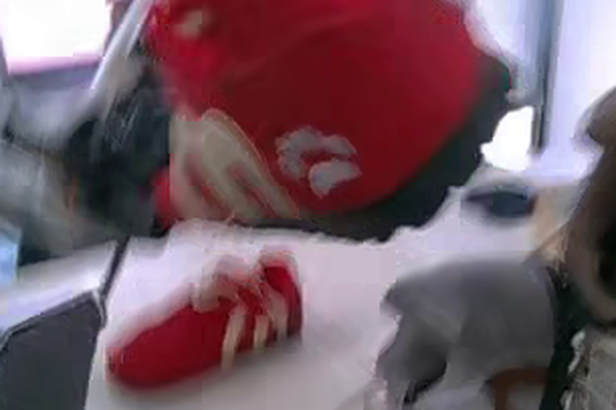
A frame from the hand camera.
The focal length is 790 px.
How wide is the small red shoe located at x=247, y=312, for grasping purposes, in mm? 61
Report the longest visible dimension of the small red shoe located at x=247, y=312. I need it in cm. 16.2
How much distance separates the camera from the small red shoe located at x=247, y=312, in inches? 23.8
